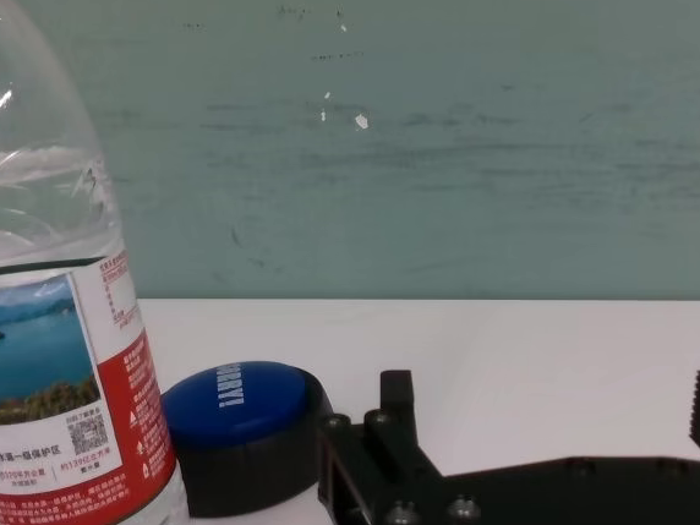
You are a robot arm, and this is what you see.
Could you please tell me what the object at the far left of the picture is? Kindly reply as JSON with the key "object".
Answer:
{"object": "clear plastic bottle"}
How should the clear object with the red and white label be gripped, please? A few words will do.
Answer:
Gently, without squeezing it too hard.
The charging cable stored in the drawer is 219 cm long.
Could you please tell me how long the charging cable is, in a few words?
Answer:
219 cm long.
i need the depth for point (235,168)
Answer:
52.4 centimeters
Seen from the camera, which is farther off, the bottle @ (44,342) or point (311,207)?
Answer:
point (311,207)
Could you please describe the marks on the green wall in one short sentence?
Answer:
The green wall has dark horizontal scuffs and a few small white chips.
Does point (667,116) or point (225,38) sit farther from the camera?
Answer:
point (225,38)
